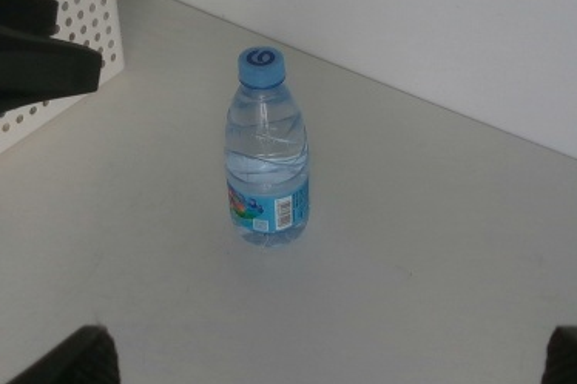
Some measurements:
### Judging by the image, how wide do you think the bottle is (cm)? Digits only.
5.8

### If I drew a straight line from the dustbin @ (90,14) to the bottle @ (270,148), how long would it be (cm)? Digits only.
29.5

